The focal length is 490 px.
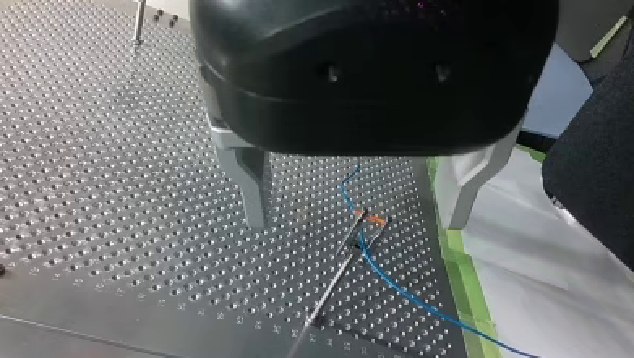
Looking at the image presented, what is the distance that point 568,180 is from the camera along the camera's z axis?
102.2cm

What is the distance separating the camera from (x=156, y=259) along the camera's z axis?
1.727ft

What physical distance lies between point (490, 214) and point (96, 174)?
62.7 cm

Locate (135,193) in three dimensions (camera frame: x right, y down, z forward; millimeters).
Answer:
(-216, 17, 589)

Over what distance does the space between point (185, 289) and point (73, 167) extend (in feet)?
0.688

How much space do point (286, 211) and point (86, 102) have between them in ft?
1.032

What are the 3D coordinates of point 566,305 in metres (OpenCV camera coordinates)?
(0.374, 0.190, 0.734)

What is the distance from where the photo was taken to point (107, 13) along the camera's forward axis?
89.9cm

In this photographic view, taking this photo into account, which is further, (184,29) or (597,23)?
(597,23)

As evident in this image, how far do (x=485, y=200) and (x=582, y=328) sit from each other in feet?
0.876

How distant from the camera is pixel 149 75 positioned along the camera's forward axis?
0.796m

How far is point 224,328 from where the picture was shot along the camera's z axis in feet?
1.615

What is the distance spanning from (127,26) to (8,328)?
0.622 m

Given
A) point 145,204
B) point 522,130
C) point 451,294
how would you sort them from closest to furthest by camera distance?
1. point 145,204
2. point 451,294
3. point 522,130

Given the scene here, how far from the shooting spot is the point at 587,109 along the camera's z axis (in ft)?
3.369

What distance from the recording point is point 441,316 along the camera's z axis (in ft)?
2.008

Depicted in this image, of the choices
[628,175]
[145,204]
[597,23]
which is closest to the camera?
[145,204]

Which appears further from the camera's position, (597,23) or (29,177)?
(597,23)

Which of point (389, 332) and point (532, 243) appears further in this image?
point (532, 243)

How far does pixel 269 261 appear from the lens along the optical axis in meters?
0.581

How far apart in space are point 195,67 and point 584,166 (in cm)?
77.7

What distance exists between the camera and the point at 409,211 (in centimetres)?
76.4

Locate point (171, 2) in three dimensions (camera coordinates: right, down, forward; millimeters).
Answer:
(-307, -372, 1053)
